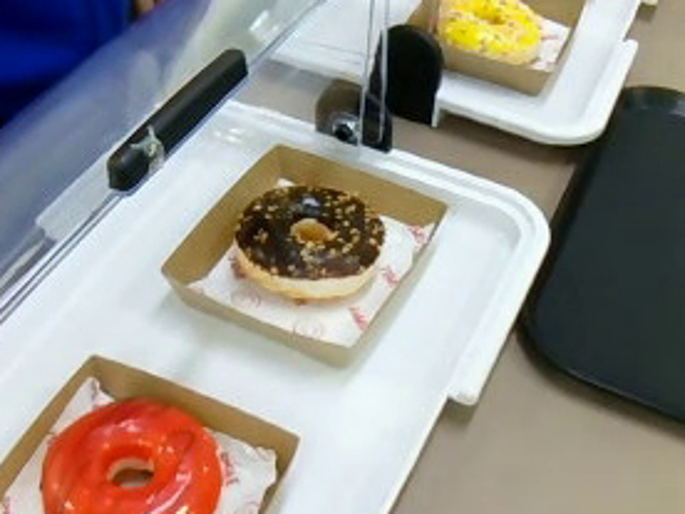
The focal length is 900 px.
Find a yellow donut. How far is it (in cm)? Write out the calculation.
Pixel: (492, 23)
Opposite edges: (440, 8), (540, 39)
Size in pixels = sqrt((540 - 440)^2 + (39 - 8)^2) = 105 px
True size ≈ 9.0 cm
Distance from the camera = focal length * true size / size in pixels = 900 * 9.0 / 105 = 77.1 cm
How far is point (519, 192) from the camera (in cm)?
64.7
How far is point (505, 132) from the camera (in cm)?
69.1
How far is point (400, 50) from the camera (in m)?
0.653
